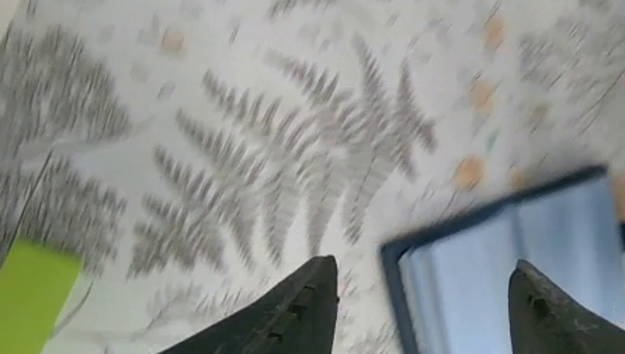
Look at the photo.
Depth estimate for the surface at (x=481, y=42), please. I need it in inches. 12.3 in.
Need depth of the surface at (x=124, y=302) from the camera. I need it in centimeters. 27.0 cm.
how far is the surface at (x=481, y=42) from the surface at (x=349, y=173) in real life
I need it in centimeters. 10.1 cm.
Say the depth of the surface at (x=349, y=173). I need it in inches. 11.7 in.
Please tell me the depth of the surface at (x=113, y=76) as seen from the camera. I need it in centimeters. 25.9 cm.
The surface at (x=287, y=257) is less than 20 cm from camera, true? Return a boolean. False
